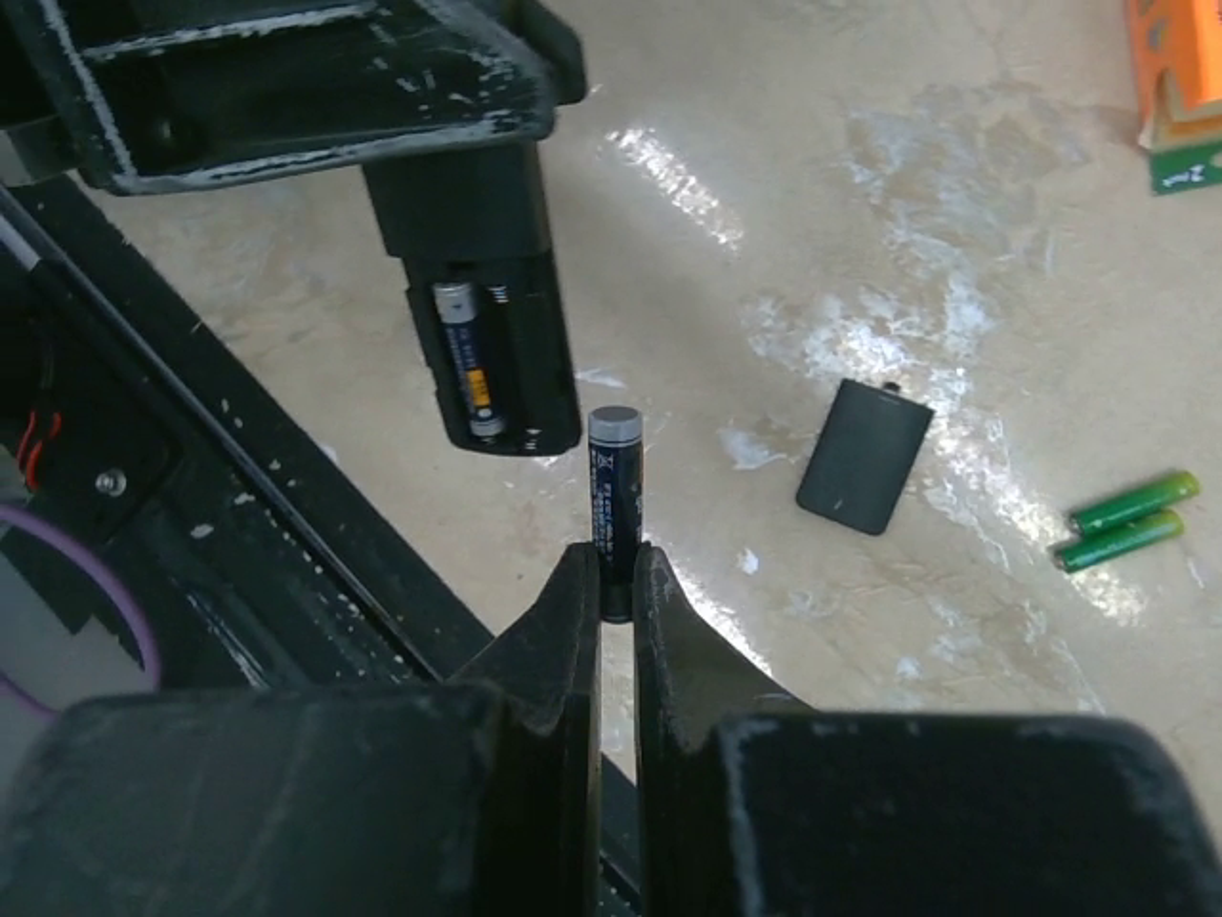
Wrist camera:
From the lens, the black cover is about 11.8 inches away.
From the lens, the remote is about 6.3 inches away.
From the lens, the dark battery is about 5.2 inches away.
